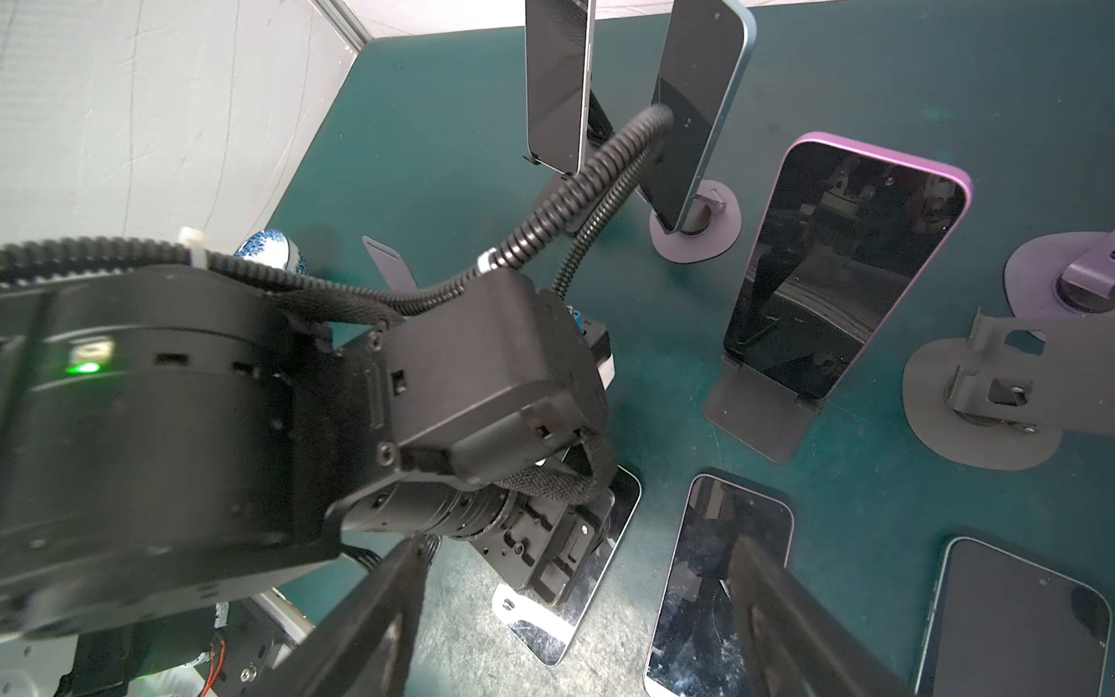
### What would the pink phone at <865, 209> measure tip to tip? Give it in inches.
Maybe 5.7 inches.

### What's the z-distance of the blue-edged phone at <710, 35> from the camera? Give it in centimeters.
Depth: 22.2 centimeters.

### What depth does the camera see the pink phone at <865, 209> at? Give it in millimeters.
171 millimeters, roughly.

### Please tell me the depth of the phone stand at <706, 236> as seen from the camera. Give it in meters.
The camera is 0.365 meters from the phone stand at <706, 236>.

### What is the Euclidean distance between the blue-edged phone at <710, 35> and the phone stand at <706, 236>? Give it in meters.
It's about 0.167 meters.

